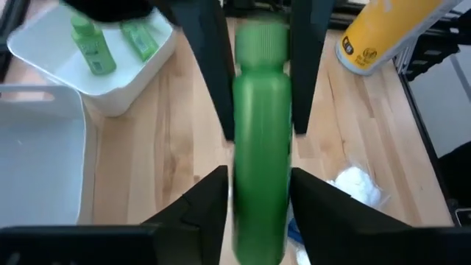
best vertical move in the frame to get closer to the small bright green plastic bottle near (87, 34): up
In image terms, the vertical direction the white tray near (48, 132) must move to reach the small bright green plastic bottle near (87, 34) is up.
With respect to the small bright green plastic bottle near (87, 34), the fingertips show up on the right side of the frame.
